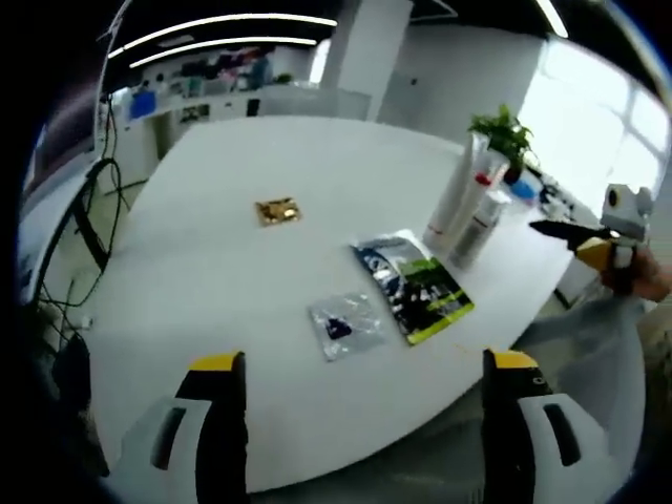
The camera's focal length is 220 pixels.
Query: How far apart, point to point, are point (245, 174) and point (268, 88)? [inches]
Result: Around 36 inches, point to point.
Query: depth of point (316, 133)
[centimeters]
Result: Maybe 67 centimeters.
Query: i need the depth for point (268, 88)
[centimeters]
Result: Point (268, 88) sits about 85 centimeters away.
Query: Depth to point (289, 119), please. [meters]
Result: It's 0.81 meters away.
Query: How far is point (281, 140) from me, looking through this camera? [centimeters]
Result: 56 centimeters.
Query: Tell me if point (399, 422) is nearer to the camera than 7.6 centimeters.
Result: no
